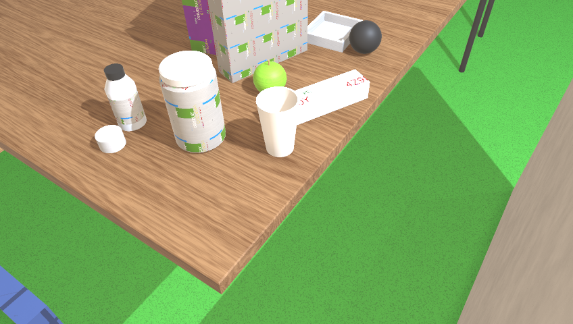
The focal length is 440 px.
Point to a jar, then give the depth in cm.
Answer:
(192, 100), 64.5 cm

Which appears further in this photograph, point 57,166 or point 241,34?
point 241,34

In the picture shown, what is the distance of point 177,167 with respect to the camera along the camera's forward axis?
0.705m

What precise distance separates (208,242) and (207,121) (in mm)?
191

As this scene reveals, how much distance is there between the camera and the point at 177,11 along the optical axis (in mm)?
1074

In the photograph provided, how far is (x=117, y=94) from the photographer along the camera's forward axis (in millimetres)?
714

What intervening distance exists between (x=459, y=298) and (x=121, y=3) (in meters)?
1.273

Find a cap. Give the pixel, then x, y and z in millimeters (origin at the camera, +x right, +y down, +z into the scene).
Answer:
(110, 139), at (-288, -37, 719)

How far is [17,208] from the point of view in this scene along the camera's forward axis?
64.26 inches

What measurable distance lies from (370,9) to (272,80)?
414mm

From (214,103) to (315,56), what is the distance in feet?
1.078

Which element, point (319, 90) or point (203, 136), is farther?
point (319, 90)

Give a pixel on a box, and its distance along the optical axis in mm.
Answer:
(331, 95), 765 mm

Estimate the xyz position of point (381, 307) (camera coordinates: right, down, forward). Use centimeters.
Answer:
(28.8, 44.1, 133.1)

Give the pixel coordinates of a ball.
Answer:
(365, 36)

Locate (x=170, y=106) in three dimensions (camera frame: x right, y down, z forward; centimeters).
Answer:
(-17.5, -8.3, 66.3)

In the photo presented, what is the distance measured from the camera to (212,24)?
2.663 ft

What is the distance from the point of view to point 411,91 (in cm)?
207.4

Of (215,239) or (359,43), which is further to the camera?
(359,43)

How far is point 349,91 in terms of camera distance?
781mm

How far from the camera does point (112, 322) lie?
1.318 meters
